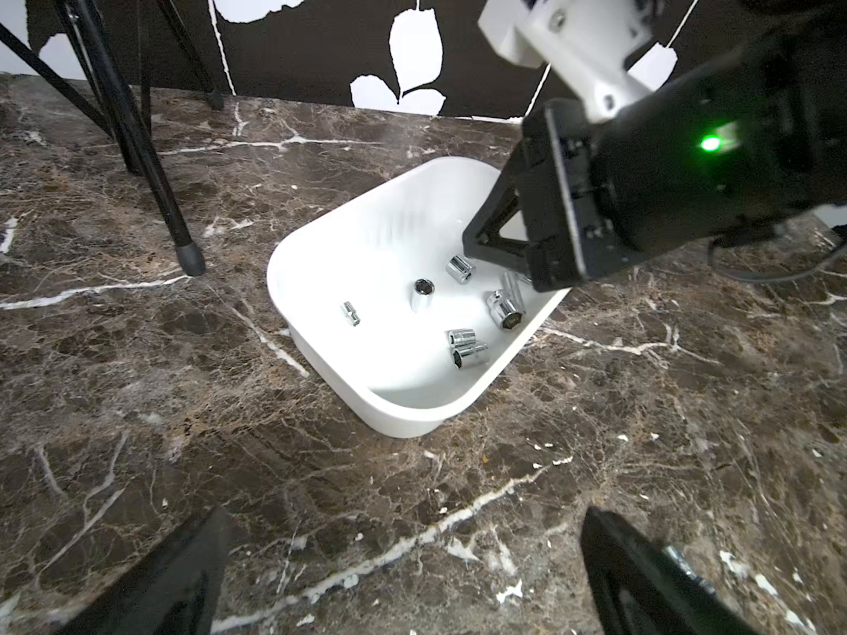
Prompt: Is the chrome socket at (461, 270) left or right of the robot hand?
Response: Right.

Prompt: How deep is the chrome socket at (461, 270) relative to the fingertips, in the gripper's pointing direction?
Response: About 0.261 meters.

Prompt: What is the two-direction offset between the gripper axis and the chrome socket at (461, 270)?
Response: Right by 0.047 meters, down by 0.029 meters.

